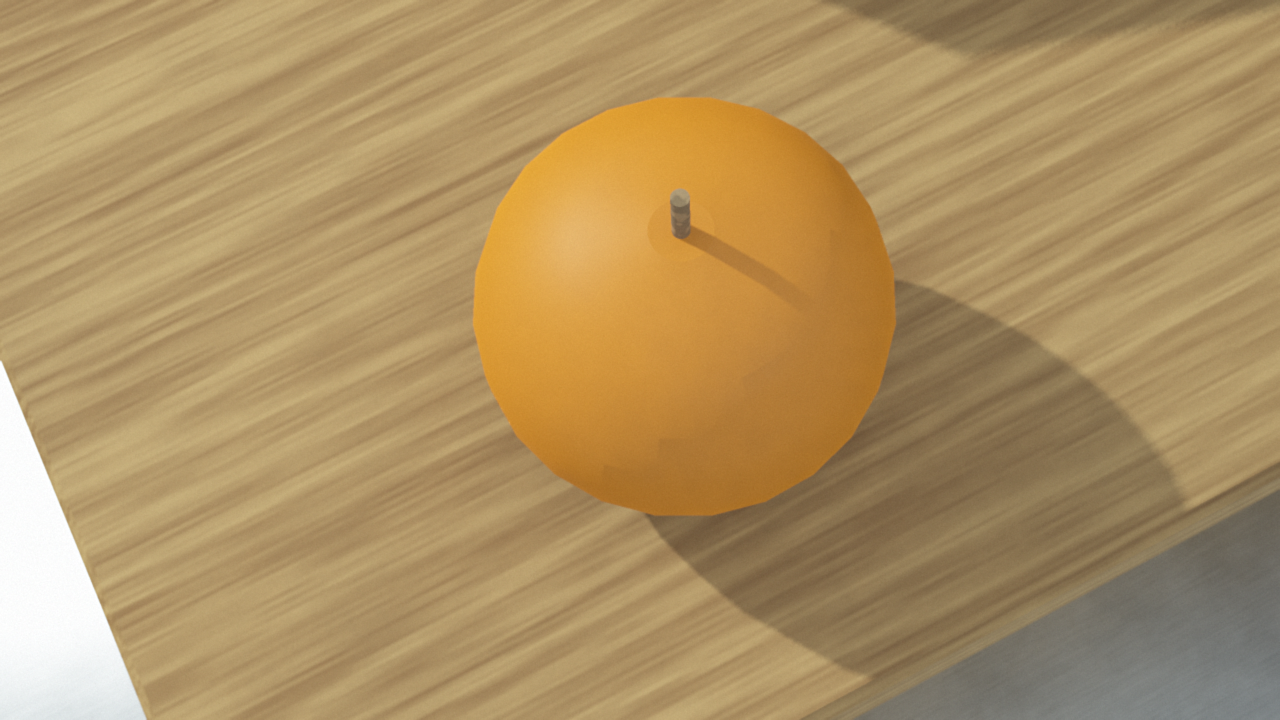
Operator: Estimate how far point (500, 526) lies from point (496, 345) in the physical scene. (Unit: centimetres) Just the number.
Robot: 4.4
Operator: Quick one: point (1252, 333) or point (928, 682), which is farther out from the camera?
Robot: point (928, 682)
Operator: Which is closer: point (691, 602), point (599, 416)?
Robot: point (599, 416)
